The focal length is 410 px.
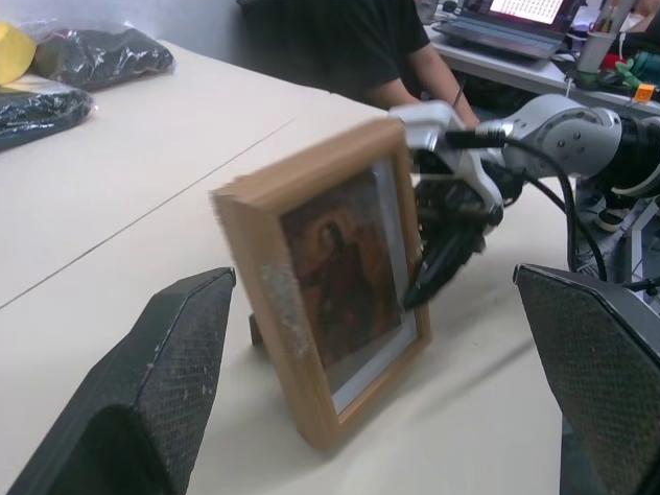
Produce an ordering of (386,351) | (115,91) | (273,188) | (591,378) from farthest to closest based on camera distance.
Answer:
(115,91) > (386,351) > (273,188) > (591,378)

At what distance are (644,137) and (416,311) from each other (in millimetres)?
238

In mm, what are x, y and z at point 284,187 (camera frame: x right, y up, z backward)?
(-21, 27, -189)

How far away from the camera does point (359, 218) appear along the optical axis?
0.771 ft

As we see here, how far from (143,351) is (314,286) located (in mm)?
160

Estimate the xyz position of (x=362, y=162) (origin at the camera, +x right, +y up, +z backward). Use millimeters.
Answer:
(17, 45, -221)

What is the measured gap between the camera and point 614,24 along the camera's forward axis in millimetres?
943

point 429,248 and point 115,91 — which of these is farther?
point 115,91

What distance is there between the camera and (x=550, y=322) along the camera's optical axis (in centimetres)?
8.8

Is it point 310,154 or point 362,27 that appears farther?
point 362,27

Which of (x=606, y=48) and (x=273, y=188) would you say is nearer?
(x=273, y=188)

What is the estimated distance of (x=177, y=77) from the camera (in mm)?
665

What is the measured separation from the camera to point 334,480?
0.237 m

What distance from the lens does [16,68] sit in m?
0.553

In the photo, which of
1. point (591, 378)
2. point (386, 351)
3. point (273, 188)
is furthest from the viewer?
point (386, 351)

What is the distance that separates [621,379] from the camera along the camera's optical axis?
6.6 centimetres

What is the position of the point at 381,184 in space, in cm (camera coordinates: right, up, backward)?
(3.0, 3.7, -23.9)

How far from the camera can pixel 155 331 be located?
0.220ft

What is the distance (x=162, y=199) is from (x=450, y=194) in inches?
11.43

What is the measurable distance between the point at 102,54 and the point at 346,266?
594mm

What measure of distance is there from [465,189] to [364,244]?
0.095 metres

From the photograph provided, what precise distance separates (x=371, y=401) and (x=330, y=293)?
3.16 inches

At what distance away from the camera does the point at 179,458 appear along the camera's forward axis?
2.57 inches
